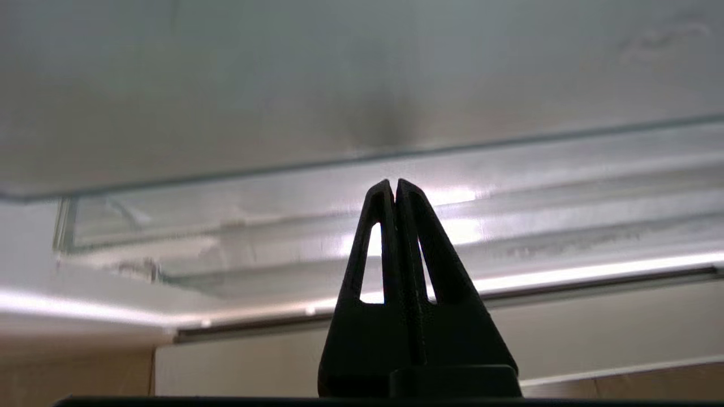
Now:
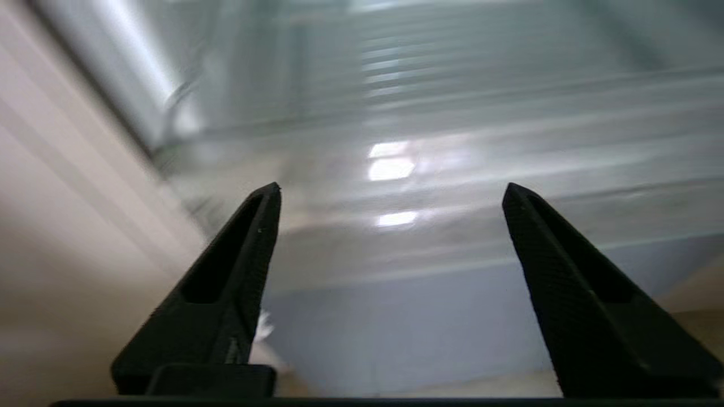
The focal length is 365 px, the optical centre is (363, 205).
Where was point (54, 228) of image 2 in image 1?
out of view
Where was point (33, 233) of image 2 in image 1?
out of view
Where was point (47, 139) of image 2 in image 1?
out of view
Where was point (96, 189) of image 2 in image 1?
out of view
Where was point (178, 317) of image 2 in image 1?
on the gripper
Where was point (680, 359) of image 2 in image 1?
on the gripper
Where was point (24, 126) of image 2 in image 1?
out of view
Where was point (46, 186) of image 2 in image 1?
out of view
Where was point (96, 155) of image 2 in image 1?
out of view
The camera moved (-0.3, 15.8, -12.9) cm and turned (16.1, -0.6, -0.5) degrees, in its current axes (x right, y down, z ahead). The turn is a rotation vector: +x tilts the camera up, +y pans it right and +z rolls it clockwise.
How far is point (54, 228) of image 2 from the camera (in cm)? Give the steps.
Match in image 1: out of view, so can't triangulate
Depth ≈ 37.7 cm
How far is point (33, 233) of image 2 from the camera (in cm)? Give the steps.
Match in image 1: out of view, so can't triangulate
Depth ≈ 37.7 cm
